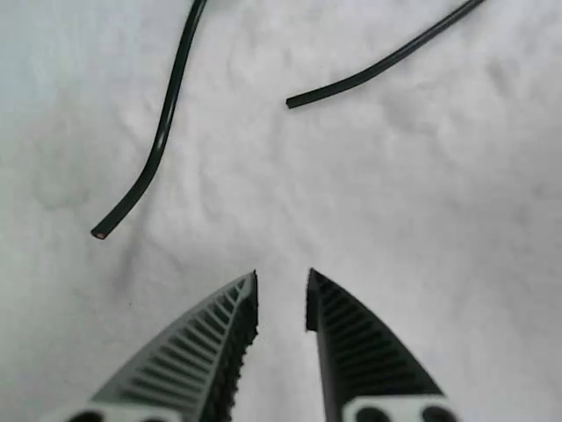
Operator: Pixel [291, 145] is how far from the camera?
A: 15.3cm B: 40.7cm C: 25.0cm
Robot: A
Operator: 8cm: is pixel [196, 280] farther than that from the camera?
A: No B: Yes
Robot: B
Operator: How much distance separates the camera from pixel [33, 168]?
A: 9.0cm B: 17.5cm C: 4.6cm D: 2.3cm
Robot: B
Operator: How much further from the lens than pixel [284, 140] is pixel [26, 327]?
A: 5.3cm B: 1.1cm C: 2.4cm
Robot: C
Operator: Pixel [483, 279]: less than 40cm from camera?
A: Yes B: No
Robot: A
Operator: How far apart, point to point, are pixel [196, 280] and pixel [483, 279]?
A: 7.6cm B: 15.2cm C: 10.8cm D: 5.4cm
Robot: C
